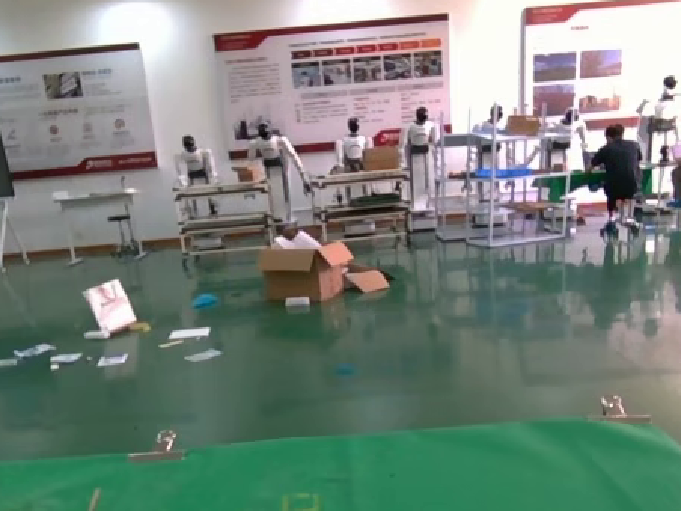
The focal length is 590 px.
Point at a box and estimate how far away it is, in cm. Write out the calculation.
Position in the image: (378, 159)
Opposite edges: (363, 159), (399, 157)
Span in the image = √((399 − 363)² + (159 − 157)²) = 36 px
Physical span ≈ 40.8 cm
Depth = focal length × physical span / span in the image = 590 × 40.8 / 36 = 668.7 cm
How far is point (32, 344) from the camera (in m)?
4.238
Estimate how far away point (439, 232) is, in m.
6.810
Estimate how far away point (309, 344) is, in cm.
388.2
